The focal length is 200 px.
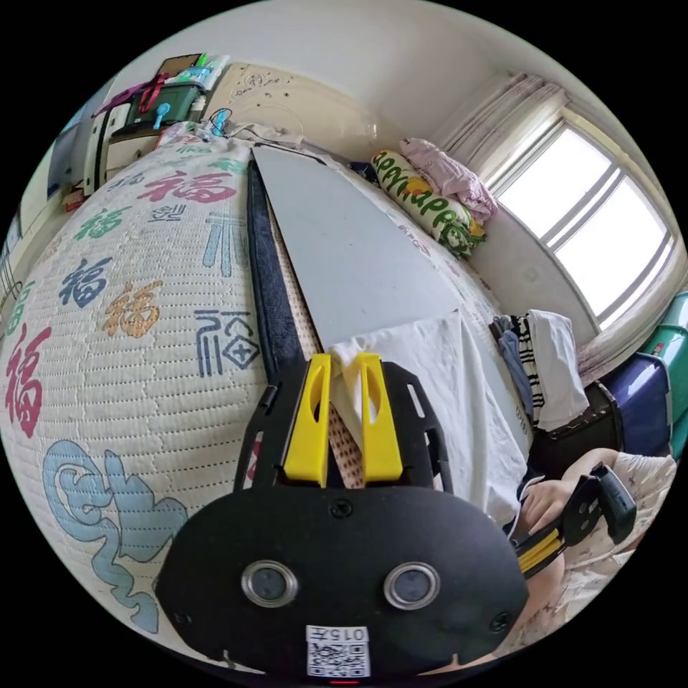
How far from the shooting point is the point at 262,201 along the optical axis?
1.455ft

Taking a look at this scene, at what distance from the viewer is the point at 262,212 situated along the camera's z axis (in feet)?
1.359

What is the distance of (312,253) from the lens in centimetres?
39.9

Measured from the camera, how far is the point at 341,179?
105.6 centimetres

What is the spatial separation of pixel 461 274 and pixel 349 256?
127.9 centimetres

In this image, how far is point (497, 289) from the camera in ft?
5.938

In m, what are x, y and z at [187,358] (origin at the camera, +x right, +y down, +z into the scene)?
(-0.195, 0.008, 0.202)

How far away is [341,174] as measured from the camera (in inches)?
49.43

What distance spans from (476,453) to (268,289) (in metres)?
0.483

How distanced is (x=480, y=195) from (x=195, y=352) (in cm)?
236.5

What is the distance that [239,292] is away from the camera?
0.283 metres

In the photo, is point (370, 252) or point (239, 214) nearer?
point (239, 214)

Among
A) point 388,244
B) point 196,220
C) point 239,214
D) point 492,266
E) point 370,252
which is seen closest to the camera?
point 196,220

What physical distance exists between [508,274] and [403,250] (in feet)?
6.108

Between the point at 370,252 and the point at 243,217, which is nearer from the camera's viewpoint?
the point at 243,217

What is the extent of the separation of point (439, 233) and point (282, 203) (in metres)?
1.631

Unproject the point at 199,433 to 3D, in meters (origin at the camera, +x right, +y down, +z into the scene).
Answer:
(-0.161, 0.089, 0.176)

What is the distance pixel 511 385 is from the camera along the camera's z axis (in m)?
0.742

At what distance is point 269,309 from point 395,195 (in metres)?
2.217

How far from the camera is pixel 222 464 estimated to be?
0.569 ft

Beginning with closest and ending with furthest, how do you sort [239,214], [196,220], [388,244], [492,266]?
[196,220], [239,214], [388,244], [492,266]

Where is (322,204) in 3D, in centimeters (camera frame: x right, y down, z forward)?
(-8.5, -51.9, 59.8)
